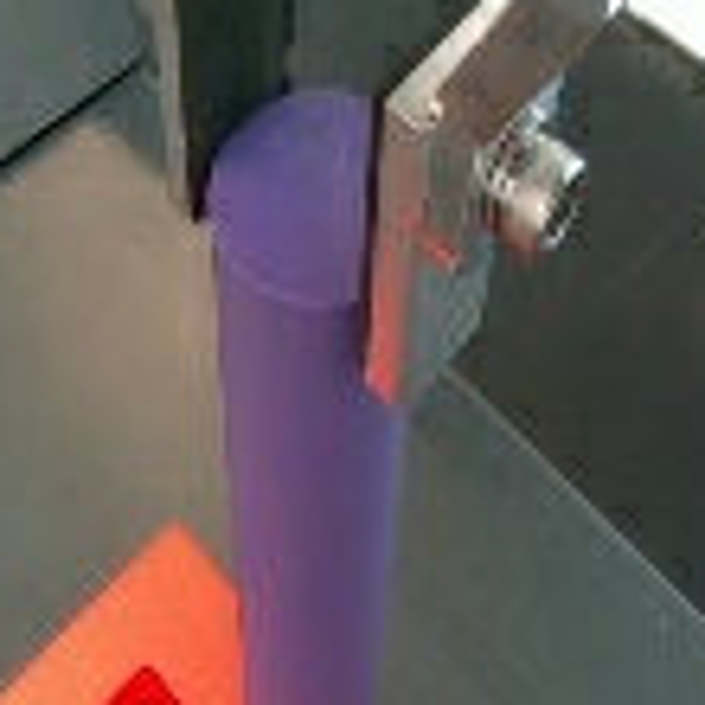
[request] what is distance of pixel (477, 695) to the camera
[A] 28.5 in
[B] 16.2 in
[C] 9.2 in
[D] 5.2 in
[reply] B
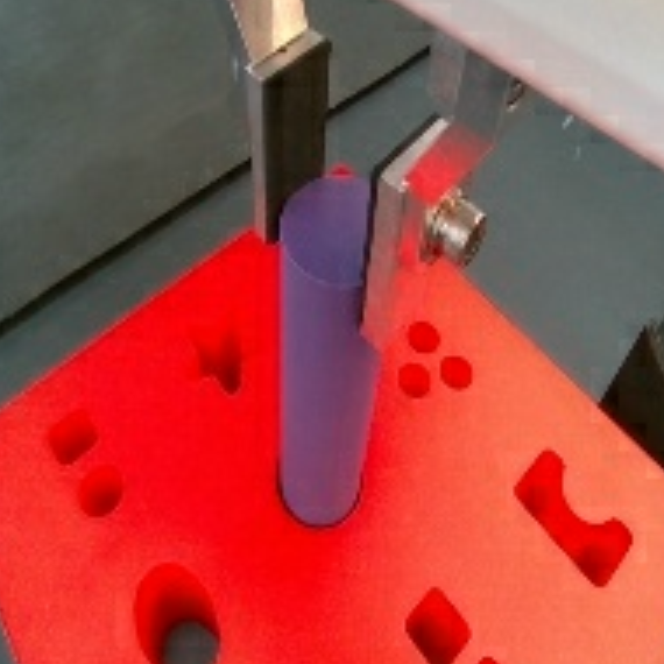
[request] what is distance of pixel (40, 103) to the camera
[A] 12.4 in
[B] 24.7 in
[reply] A
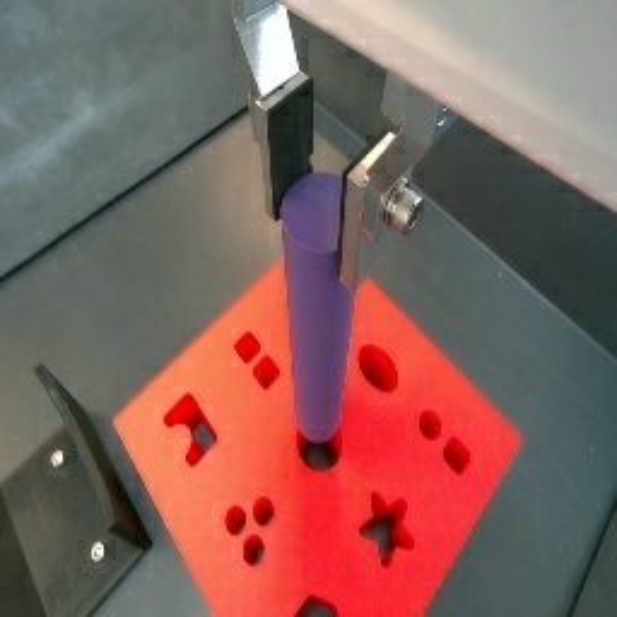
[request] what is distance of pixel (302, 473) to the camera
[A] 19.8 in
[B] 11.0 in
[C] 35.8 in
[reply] B
